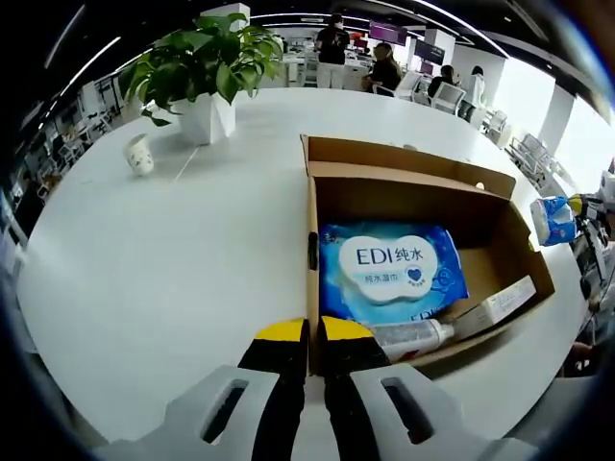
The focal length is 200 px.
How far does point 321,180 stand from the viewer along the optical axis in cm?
17.3

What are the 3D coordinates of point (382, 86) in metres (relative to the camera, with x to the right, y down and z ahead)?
(0.861, -1.771, 1.970)

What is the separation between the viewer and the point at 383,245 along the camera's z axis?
0.650 ft

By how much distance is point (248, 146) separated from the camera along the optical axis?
384 mm

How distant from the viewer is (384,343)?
0.120 meters

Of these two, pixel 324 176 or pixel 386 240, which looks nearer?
pixel 324 176

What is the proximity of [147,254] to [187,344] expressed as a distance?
0.146 meters

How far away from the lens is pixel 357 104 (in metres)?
0.628

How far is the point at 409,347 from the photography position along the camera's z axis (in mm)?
121

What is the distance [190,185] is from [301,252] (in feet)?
0.774

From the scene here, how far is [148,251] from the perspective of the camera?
8.47 inches

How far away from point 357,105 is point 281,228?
0.606 metres

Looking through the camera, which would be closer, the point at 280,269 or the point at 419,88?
the point at 280,269

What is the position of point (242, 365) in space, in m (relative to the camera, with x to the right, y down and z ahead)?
(-0.028, 0.053, 0.062)

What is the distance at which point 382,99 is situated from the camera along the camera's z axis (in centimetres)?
73.0

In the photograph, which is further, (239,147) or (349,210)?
(239,147)

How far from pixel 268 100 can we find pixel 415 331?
780 mm
